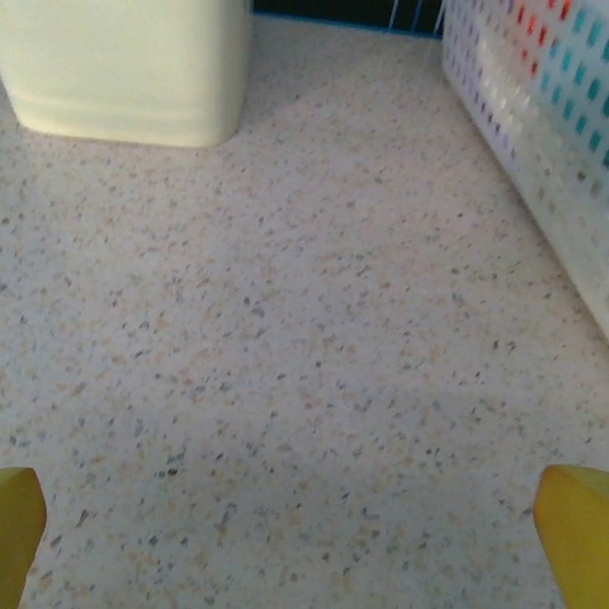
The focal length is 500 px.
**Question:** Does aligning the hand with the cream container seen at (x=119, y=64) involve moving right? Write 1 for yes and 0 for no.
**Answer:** 0

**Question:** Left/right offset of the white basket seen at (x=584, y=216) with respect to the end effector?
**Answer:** 11.6 cm right.

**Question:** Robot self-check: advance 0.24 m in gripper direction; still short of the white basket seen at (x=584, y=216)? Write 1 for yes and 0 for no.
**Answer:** 0

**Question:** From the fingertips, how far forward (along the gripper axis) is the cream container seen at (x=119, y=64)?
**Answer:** 17.9 cm.

